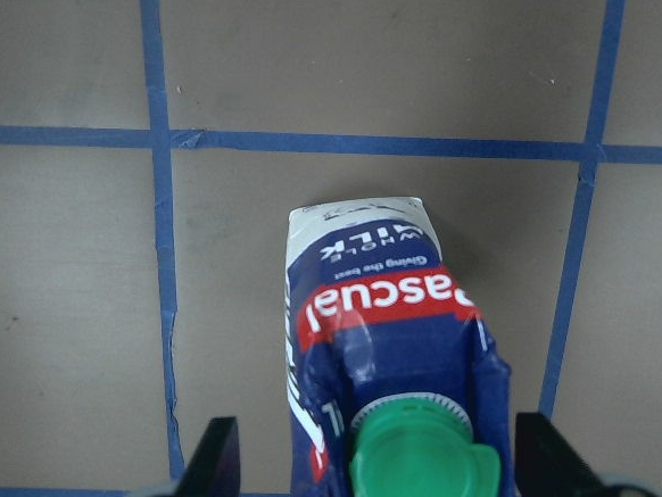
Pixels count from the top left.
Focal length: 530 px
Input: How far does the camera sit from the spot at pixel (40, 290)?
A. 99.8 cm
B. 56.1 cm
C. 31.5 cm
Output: C
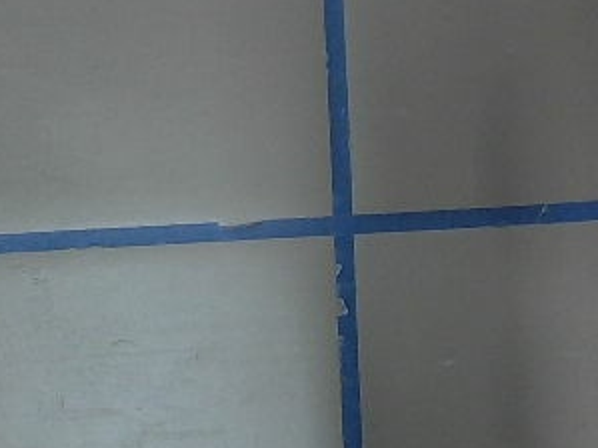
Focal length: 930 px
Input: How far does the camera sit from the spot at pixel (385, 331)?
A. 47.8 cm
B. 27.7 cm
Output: A
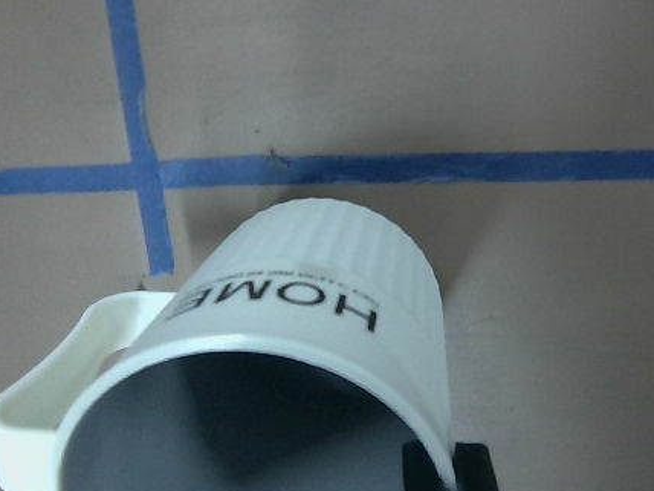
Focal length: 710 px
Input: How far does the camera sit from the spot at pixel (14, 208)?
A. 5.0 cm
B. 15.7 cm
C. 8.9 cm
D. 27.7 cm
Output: D
